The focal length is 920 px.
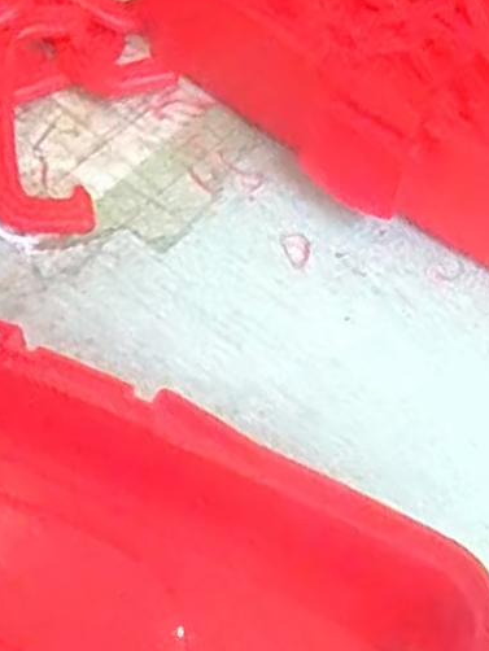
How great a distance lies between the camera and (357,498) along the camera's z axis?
1.085 feet

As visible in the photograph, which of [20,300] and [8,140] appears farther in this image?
[8,140]

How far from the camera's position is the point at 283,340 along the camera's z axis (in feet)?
1.463

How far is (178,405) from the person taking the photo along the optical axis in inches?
13.56

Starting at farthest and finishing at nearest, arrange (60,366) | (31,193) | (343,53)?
(31,193), (343,53), (60,366)

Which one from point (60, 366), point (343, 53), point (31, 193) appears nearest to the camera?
point (60, 366)

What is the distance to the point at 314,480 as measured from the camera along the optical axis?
335 mm

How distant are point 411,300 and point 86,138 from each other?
0.653 ft

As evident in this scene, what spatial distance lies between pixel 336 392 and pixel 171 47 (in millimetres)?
227

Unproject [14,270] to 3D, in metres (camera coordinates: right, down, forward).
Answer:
(-0.113, -0.027, 0.466)

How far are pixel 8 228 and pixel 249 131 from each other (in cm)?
14.1

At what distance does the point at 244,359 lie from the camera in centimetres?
44.1

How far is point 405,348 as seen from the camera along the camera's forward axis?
443 mm

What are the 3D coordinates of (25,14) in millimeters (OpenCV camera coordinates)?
(-117, -166, 507)

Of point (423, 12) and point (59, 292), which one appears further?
point (423, 12)

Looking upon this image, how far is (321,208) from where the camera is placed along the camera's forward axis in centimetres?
48.7

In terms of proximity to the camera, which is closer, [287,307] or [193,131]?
[287,307]

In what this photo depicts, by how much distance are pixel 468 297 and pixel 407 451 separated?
0.305ft

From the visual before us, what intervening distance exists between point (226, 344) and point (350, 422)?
0.235ft

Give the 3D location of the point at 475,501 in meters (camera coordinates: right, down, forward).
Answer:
(0.103, 0.078, 0.399)

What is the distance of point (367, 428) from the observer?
16.58 inches

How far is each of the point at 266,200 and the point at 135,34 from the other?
128mm

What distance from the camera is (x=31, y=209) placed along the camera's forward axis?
48.1 cm
